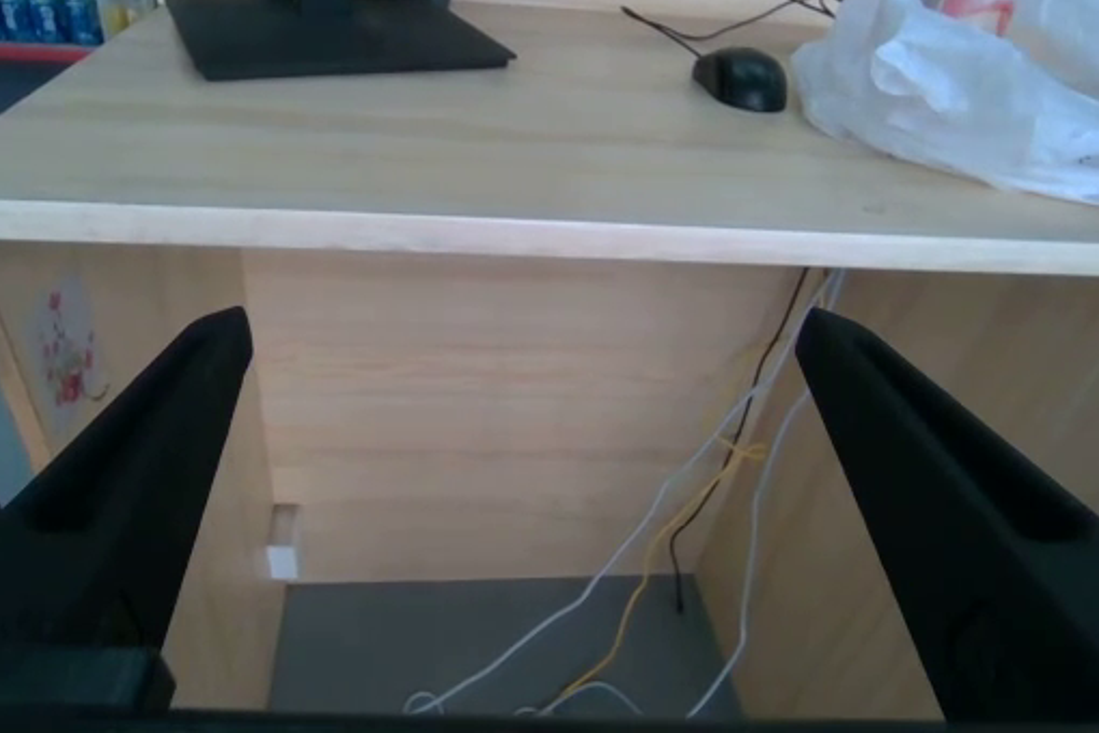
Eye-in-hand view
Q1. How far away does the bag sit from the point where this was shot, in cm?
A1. 35.8 cm, roughly.

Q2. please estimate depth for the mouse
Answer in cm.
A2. I'd say 49.1 cm.

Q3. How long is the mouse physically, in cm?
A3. Best guess, 6.6 cm.

